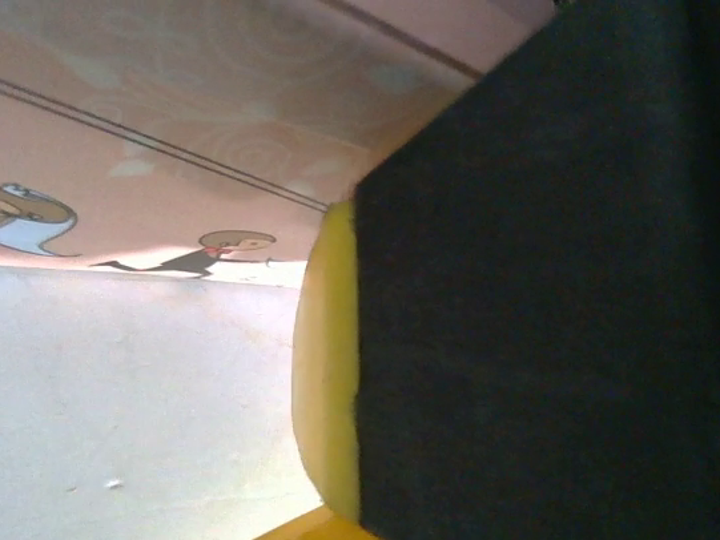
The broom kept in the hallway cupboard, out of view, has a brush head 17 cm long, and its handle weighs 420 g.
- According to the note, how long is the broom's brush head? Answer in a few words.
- 17 cm long
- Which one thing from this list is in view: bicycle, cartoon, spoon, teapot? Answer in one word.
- Cartoon
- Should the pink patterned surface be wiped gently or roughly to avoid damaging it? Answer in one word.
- Gently
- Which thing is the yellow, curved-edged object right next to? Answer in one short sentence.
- The yellow, curved-edged object is next to the large black thing.
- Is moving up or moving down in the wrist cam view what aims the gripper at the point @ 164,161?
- up
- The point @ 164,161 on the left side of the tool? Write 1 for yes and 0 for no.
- 1
